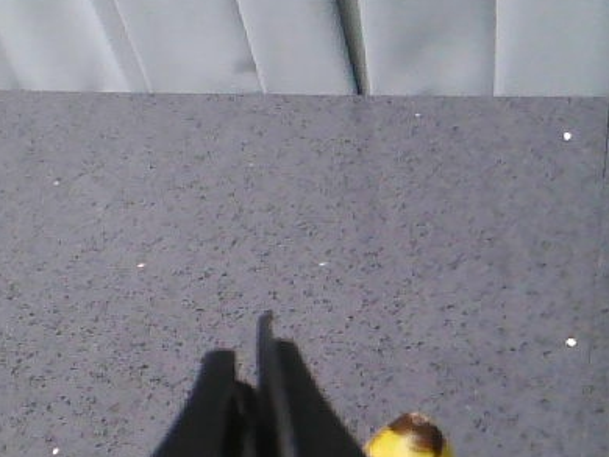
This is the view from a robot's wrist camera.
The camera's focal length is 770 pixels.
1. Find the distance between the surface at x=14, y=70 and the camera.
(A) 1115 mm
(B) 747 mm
(B) 747 mm
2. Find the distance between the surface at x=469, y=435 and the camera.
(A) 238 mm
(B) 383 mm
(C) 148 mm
(B) 383 mm
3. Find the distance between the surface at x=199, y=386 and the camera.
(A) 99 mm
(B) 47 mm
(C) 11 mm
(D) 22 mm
(A) 99 mm
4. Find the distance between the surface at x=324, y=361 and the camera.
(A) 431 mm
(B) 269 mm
(A) 431 mm
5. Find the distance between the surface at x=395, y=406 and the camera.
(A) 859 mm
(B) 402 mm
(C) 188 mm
(B) 402 mm
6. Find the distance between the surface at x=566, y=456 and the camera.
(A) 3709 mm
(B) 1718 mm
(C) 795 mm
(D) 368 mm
(D) 368 mm
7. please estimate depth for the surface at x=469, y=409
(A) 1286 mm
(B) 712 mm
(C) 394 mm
(C) 394 mm
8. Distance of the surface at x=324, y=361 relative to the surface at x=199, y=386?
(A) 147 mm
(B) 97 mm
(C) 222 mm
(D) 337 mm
(D) 337 mm
